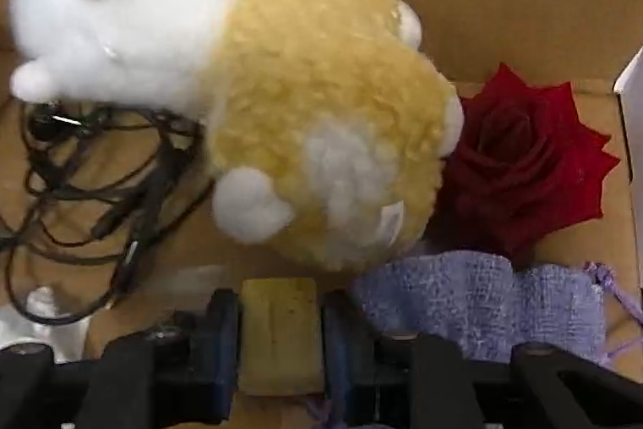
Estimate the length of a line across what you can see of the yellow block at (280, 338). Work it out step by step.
True size ≈ 2.5 cm
Endpoints: (280, 277), (280, 397)
Apparent size = 397 − 277 = 120 px
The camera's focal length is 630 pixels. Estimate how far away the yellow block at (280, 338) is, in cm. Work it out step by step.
Depth = focal length × true size / apparent size = 630 × 2.5 / 120 = 13.1 cm
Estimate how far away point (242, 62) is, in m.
0.15
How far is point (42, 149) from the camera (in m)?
0.21
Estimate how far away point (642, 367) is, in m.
0.15
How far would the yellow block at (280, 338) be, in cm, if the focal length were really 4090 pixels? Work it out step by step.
Depth = focal length × true size / apparent size = 4090 × 2.5 / 120 = 85.2 cm
